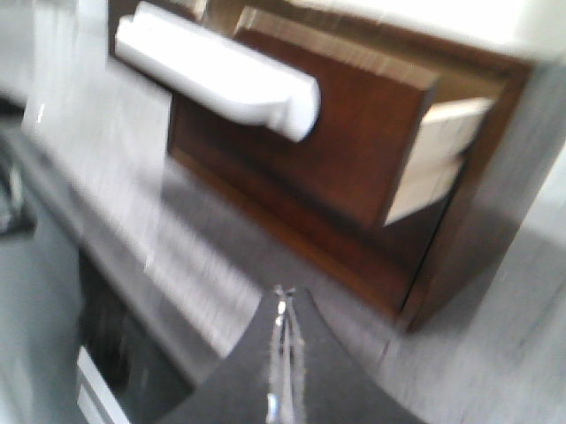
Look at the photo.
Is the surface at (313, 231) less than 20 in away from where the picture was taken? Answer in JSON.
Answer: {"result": true}
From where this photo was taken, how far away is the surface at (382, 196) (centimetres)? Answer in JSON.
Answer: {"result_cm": 23.0}
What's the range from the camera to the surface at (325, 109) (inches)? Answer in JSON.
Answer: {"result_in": 9.5}
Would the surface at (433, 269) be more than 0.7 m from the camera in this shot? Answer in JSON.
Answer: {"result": false}
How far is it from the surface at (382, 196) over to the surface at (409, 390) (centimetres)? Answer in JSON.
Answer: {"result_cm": 14.5}
